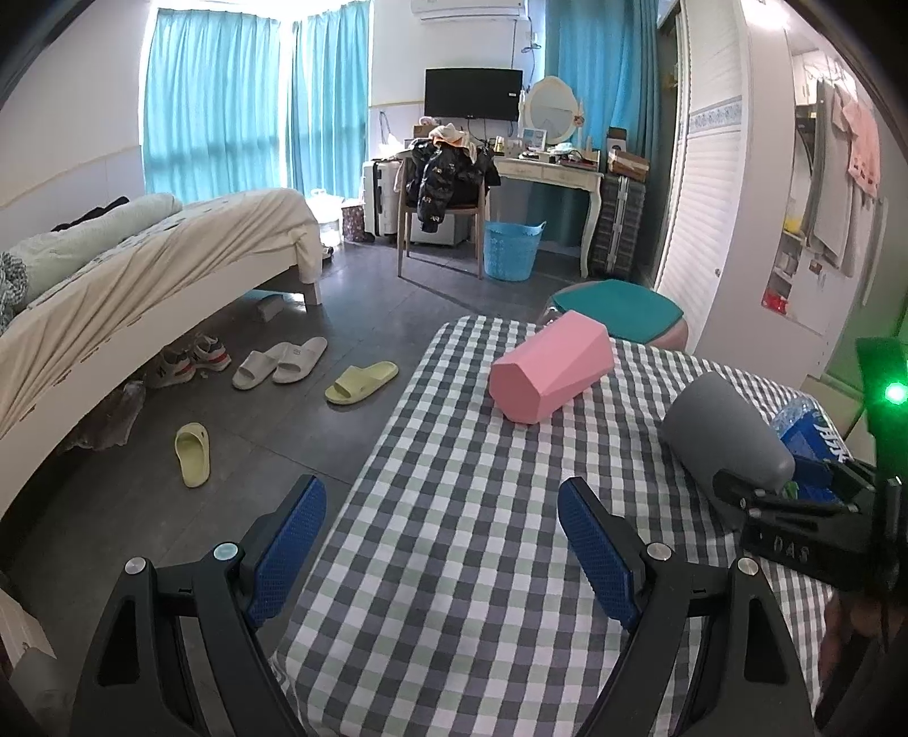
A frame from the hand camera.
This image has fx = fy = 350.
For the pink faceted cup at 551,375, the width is 2in.
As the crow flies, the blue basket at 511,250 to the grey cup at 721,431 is 71in.
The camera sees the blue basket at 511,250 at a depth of 70in.
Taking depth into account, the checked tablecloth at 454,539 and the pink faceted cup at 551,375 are 5in apart.
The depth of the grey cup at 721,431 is 7in.
